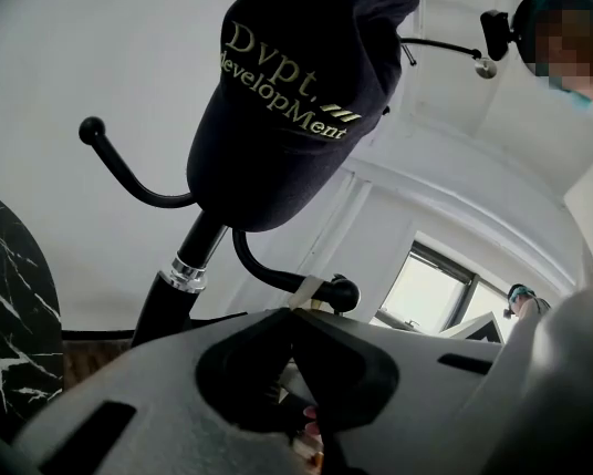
From the lens, the spot at pixel (297,154) is about 0.088 m away.
From the lens, the dark cap at (290,90) is about 0.059 m away.
The camera is separated from the strap at (305,288) by 0.113 m.
The distance from the spot at pixel (420,307) to the spot at pixel (291,111) is 2.150 m.
